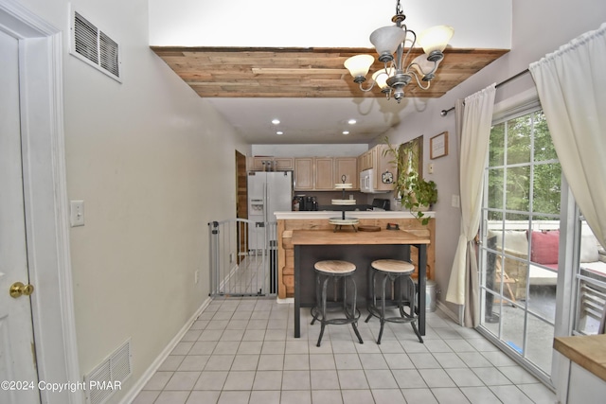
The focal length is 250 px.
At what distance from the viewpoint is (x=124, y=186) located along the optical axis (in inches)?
60.9

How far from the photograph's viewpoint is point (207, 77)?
7.54ft

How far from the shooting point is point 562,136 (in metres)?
1.40

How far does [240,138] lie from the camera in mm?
4645

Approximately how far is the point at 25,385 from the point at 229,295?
6.84ft

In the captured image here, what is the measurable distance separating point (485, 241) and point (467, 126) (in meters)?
1.05

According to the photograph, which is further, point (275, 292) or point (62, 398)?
point (275, 292)

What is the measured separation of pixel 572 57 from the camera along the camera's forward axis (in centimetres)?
133

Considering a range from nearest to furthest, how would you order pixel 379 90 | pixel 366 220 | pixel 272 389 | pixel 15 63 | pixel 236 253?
pixel 15 63 < pixel 272 389 < pixel 379 90 < pixel 366 220 < pixel 236 253

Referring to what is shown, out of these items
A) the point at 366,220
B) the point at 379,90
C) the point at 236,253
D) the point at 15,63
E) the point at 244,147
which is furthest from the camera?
the point at 244,147

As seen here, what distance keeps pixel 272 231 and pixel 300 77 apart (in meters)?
2.82

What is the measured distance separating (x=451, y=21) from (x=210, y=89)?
7.20 feet

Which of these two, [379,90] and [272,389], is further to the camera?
[379,90]

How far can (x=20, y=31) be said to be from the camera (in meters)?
1.05

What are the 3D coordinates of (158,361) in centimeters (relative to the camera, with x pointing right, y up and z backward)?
(-110, -121, -188)

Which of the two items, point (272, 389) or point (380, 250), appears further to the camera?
point (380, 250)

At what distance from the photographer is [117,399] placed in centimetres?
147

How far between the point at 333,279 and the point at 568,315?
1713 millimetres

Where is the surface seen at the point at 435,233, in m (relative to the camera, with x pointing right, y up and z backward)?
(1.57, -0.37, -2.93)

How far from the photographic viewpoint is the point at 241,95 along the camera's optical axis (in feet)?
9.02

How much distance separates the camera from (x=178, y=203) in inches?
88.7

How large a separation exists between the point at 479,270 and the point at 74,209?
3016mm

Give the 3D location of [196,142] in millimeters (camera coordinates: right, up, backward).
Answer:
(-1139, 638, -2643)
